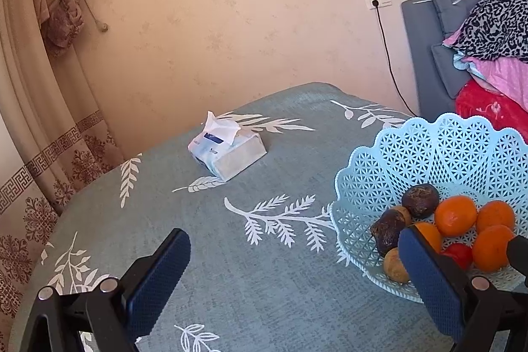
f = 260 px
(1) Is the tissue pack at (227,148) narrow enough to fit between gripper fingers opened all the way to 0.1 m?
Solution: yes
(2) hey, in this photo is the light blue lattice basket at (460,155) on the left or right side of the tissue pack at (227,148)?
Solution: right
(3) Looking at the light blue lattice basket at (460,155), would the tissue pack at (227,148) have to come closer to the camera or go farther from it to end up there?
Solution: closer
